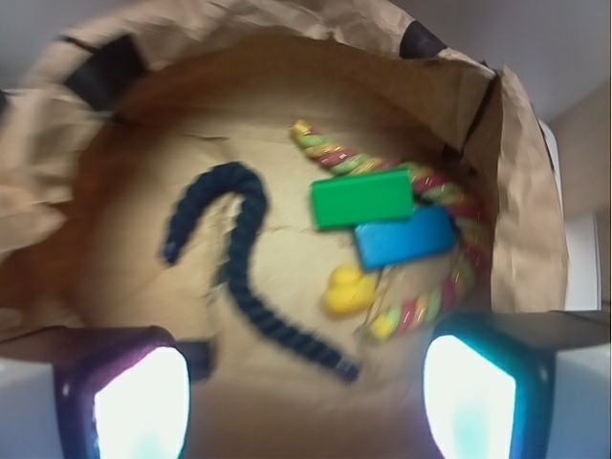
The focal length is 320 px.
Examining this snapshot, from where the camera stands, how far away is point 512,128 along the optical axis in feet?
0.417

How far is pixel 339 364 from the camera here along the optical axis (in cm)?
20.8

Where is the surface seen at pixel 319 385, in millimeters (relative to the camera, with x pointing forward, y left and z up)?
(211, -20, -103)

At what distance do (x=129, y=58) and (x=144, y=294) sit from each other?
14.9 cm

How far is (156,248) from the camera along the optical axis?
0.225 m

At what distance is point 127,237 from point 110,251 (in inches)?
0.61

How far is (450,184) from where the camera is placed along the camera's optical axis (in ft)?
0.692

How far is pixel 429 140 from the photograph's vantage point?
225 millimetres

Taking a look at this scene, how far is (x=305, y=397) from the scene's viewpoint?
210 mm

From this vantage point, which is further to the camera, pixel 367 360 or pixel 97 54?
pixel 367 360

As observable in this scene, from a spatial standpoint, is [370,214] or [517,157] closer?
[517,157]

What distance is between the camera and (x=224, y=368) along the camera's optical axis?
0.698 feet

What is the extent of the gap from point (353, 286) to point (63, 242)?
7.77 inches

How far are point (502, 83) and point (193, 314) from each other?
0.218m

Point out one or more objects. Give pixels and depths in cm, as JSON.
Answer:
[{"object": "paper bag", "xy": [115, 230], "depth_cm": 22.4}, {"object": "blue block", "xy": [406, 236], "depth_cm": 21.0}]

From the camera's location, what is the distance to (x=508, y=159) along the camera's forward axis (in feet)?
0.420

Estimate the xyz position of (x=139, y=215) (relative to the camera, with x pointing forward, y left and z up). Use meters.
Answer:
(0.227, 0.110, 0.013)
